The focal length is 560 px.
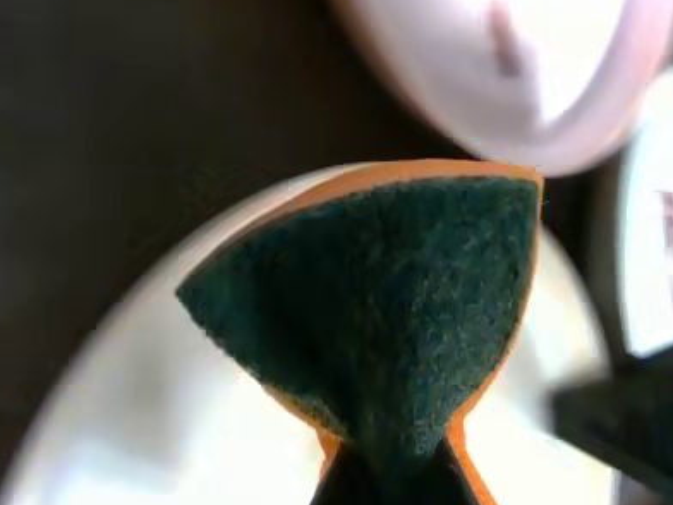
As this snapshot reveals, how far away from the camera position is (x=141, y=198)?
127mm

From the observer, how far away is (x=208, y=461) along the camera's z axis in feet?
0.43

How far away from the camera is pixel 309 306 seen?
83mm

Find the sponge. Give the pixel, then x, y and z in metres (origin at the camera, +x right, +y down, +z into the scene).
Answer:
(383, 280), at (0.007, 0.004, 0.081)

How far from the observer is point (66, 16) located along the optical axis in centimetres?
12.0

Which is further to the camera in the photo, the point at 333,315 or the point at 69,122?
the point at 69,122

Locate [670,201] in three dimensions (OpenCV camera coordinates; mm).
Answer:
(167, -25, 261)

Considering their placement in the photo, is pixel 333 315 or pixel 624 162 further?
pixel 624 162

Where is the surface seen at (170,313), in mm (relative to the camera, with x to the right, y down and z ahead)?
(-36, 13, 126)

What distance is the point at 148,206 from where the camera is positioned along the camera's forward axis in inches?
5.03

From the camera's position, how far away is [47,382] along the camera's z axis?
116mm

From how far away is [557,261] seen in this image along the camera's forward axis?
0.587 ft

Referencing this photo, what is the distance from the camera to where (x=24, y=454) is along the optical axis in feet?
0.37

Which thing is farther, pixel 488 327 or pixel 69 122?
pixel 69 122

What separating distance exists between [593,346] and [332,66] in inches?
5.18

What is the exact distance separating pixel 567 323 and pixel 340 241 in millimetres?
136

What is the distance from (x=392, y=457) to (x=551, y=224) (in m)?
0.15

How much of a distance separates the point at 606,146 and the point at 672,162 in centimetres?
9.3
